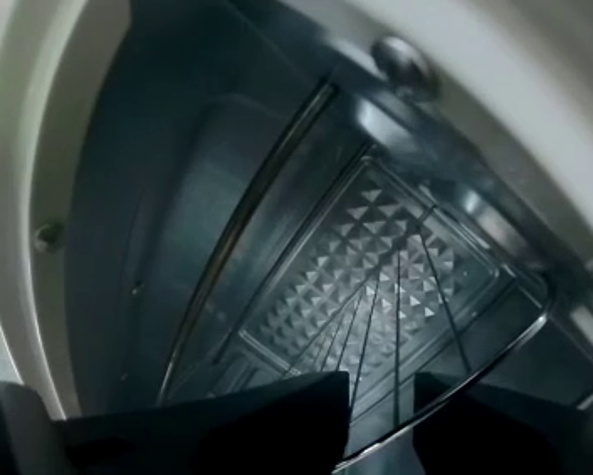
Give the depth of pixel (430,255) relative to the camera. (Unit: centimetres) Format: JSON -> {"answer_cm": 24.1}
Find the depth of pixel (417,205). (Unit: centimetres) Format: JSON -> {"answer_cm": 23.4}
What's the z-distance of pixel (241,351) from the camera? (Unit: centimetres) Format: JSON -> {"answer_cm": 34.7}
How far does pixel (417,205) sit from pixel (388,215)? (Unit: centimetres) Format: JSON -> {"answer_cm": 3.2}
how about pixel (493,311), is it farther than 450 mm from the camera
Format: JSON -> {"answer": false}
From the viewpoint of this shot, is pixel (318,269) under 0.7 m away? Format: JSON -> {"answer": true}
